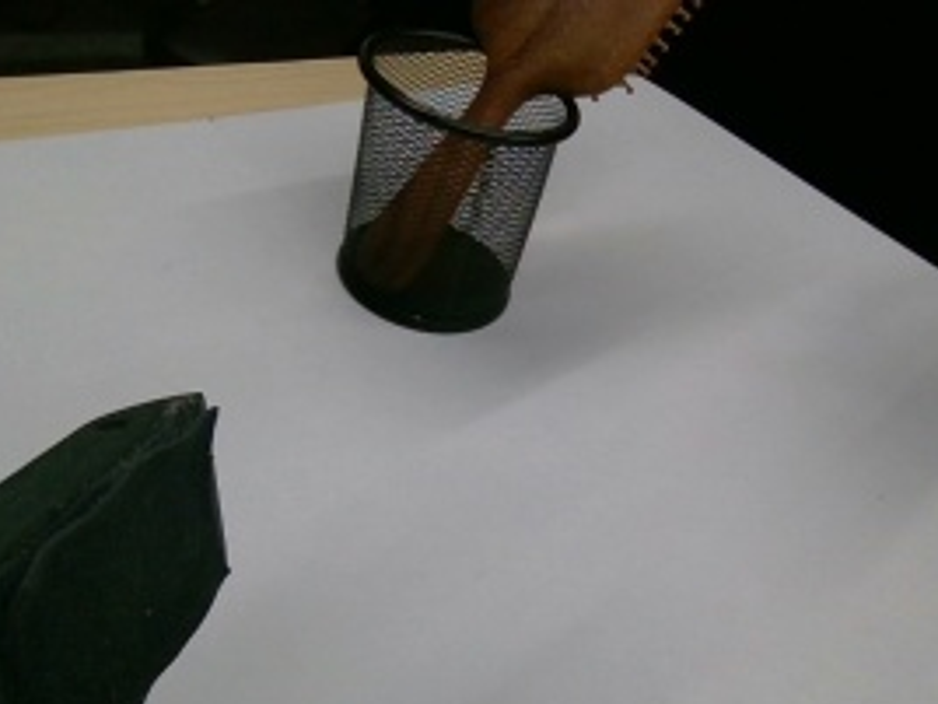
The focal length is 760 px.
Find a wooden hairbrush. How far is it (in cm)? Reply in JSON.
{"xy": [561, 43], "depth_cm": 30.6}
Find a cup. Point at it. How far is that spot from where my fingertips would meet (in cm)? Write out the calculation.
Where the fingertips would meet: pixel (603, 471), depth ≈ 11.4 cm
Cup: pixel (449, 173), depth ≈ 28.7 cm
Forward = object depth − fingertip depth = 28.7 − 11.4 = 17.3 cm
Right of the fingertips ≈ -4.3 cm
Down from the fingertips ≈ -10.1 cm
Total distance = √(forward² + right² + down²) = √(17.3² + (-4.3)² + (-10.1)²) = 20.5 cm
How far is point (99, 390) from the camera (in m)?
0.266
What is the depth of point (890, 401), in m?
0.414
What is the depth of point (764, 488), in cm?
33.3
